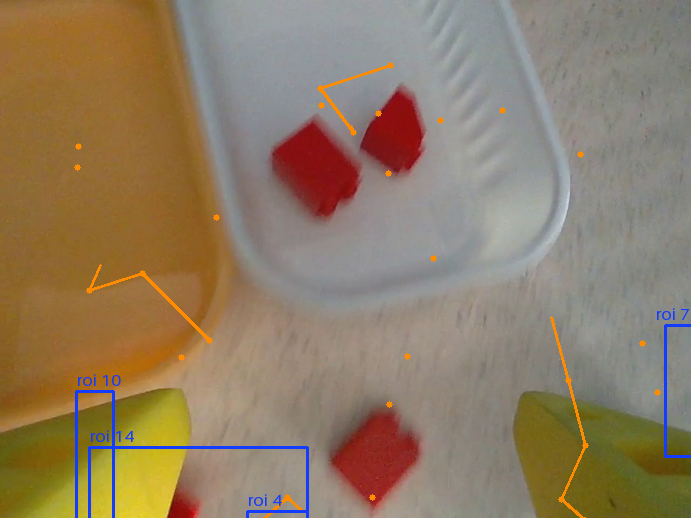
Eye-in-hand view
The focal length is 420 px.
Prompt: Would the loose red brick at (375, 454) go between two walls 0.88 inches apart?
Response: No

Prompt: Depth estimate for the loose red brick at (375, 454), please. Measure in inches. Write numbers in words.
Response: Eight inches

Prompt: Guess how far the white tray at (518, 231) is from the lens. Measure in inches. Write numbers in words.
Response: Nine inches

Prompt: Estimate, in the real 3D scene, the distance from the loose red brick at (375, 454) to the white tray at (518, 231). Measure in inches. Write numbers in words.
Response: Five inches

